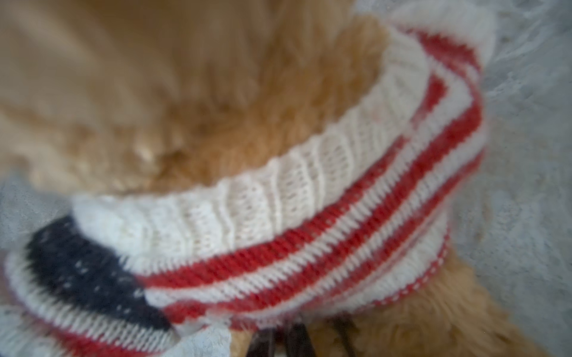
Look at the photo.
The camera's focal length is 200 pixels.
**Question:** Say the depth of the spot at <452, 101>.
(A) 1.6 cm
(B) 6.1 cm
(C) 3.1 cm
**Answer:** (B)

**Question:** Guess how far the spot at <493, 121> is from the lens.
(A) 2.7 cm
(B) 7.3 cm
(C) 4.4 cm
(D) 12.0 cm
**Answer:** (D)

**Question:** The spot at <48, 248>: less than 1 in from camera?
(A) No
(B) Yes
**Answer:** (A)

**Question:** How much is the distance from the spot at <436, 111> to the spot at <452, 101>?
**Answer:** 0.8 cm.

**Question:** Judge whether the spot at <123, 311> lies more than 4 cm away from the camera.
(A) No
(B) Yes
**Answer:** (B)

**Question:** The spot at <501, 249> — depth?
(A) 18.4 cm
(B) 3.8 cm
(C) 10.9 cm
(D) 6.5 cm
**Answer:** (C)

